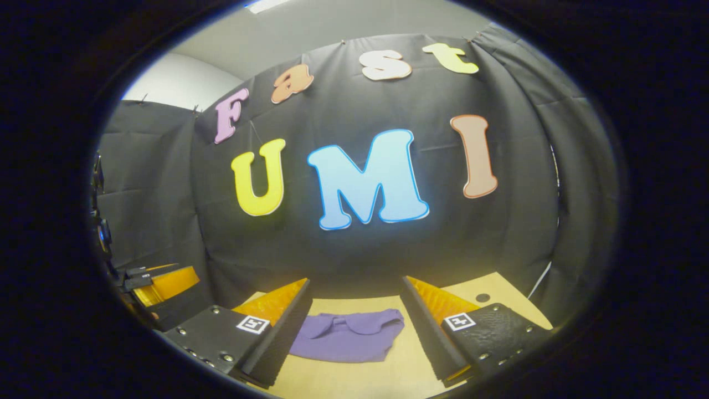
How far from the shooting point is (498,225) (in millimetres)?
504

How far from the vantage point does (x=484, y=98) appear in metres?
0.447

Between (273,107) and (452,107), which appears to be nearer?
(452,107)

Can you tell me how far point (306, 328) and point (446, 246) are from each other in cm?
58.7

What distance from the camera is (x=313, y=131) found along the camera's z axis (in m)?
0.592

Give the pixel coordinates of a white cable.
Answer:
[540, 279]

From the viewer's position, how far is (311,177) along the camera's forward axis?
600 millimetres

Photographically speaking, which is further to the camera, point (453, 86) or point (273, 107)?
point (273, 107)

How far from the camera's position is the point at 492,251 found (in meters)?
0.523

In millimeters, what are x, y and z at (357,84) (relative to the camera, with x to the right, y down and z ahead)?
(9, -530, 550)

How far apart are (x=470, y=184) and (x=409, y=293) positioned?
0.531 meters

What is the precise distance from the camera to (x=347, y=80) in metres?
0.557

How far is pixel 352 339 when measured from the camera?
0.385 m

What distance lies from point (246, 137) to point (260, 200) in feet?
1.120

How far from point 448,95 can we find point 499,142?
10.89 inches

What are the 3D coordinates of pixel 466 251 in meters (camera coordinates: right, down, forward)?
(0.406, 0.194, 0.540)

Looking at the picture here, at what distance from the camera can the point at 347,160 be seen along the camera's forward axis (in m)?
0.558
